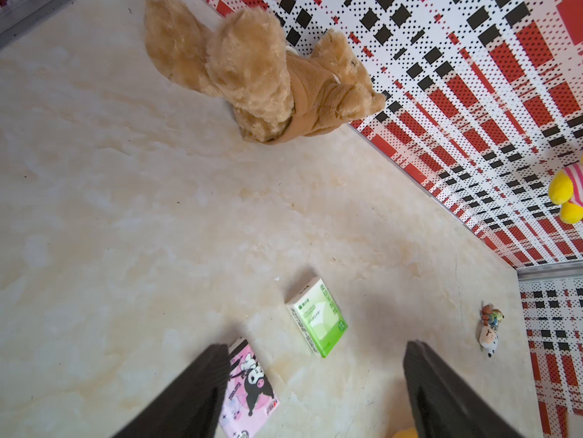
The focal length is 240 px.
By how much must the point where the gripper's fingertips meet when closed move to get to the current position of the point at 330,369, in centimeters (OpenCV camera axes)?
(4.3, 13.5, 22.3)

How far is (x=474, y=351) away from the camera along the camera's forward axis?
0.496 m

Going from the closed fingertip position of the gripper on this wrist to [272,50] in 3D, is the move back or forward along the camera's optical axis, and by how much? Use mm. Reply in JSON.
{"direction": "forward", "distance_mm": 97}

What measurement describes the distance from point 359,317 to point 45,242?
36.1 cm

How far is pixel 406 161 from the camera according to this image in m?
0.572

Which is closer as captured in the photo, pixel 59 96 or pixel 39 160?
pixel 39 160

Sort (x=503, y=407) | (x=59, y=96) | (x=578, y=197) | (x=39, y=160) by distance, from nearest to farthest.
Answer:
(x=39, y=160)
(x=59, y=96)
(x=578, y=197)
(x=503, y=407)

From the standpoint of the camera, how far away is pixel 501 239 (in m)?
0.689

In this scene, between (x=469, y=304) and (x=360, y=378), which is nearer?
(x=360, y=378)

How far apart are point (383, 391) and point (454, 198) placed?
1.638 feet

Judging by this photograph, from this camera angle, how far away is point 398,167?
1.767 ft

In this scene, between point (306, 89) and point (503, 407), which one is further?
point (503, 407)

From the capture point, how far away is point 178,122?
31.2 cm

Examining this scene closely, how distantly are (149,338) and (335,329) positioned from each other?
19.8 cm

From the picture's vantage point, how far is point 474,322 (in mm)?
528

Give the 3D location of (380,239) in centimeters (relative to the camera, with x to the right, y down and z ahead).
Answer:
(16.6, 3.5, 44.1)

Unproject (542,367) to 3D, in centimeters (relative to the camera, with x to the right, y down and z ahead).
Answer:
(73.4, 40.7, 65.0)

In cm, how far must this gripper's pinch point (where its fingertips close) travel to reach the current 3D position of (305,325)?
20.8

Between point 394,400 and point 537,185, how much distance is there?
21.60 inches

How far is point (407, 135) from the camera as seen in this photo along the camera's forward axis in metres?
0.518

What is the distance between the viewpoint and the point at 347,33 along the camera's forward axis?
0.392m

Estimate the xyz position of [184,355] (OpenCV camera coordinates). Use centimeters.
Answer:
(-10.2, 12.3, 25.1)

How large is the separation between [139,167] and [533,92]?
58.7 cm

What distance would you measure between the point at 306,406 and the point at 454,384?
279 millimetres

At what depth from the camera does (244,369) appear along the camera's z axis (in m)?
0.247

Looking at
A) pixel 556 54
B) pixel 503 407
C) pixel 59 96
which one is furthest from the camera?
pixel 503 407

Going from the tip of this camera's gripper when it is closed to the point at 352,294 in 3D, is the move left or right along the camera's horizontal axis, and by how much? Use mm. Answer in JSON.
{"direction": "right", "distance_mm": 86}
